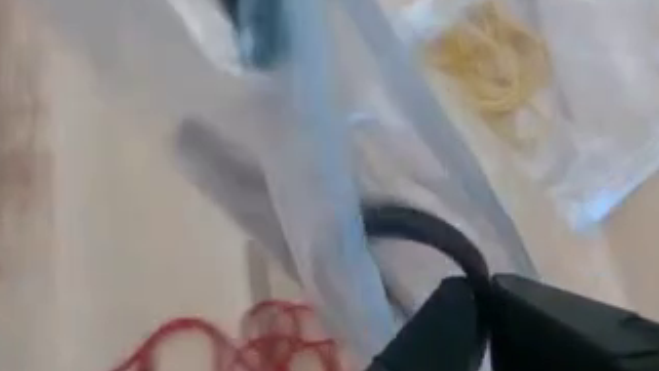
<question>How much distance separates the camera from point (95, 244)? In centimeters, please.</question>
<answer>34.1</answer>
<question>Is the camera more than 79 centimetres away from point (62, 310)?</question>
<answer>No.</answer>
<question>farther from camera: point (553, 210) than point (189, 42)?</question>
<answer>No.</answer>
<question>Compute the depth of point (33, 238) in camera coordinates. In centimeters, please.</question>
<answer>34.5</answer>
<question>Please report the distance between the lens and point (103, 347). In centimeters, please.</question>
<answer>32.3</answer>
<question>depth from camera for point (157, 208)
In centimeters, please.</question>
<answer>34.5</answer>
